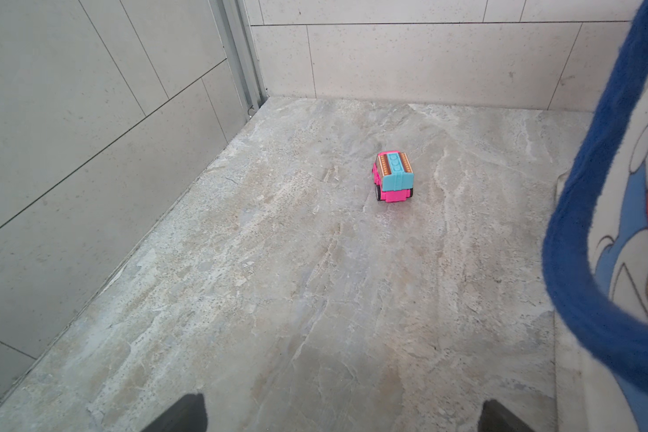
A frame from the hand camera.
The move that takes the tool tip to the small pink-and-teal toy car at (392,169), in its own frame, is 3.2 cm right, 2.0 cm up and 16.8 cm forward.
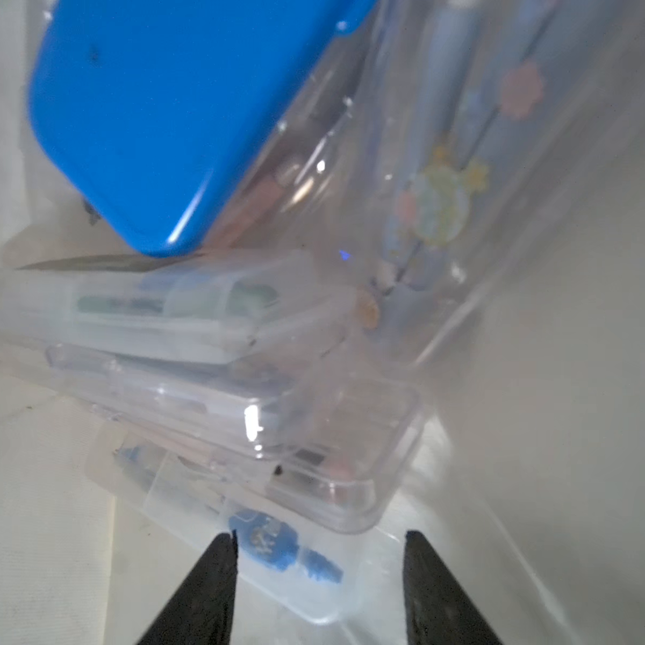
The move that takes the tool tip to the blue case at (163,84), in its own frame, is 3.2 cm left, 9.8 cm up and 2.4 cm forward.
